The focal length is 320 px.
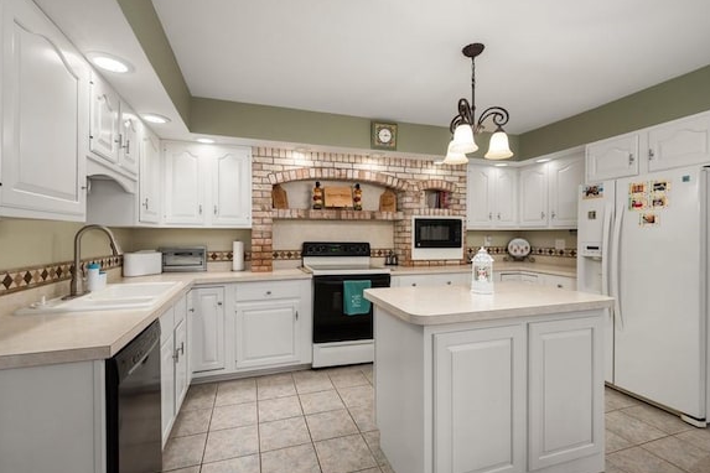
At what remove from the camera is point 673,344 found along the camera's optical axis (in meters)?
2.33

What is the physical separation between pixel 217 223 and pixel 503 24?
2771 mm

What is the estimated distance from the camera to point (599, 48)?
2128 millimetres

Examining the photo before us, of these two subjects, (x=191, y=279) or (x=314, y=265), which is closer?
(x=191, y=279)

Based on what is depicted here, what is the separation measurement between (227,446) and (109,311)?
109 cm

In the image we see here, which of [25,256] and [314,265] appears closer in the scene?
[25,256]

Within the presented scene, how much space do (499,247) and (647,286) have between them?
212cm

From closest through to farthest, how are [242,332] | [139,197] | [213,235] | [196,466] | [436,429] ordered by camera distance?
1. [436,429]
2. [196,466]
3. [139,197]
4. [242,332]
5. [213,235]

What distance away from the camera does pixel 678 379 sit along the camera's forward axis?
90.3 inches

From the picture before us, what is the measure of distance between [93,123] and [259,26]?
3.45 ft

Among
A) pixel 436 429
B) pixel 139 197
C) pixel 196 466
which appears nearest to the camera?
pixel 436 429

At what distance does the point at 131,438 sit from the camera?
128 centimetres

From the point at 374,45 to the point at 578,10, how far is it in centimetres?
112

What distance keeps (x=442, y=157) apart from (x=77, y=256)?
3.41 m

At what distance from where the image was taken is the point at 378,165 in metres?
3.77

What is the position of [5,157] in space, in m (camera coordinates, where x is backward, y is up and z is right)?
(-1.04, 0.26, -1.15)

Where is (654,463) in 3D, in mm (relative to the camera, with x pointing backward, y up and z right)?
(-1849, -1295, 1704)

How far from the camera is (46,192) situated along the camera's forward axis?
49.5 inches

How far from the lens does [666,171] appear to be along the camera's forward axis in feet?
7.92

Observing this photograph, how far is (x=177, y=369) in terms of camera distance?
2147 millimetres

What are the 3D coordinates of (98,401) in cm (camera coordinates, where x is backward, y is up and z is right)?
(-111, -58, -90)

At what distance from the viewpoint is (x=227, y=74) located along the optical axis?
2.48 meters

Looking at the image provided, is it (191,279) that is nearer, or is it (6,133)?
(6,133)
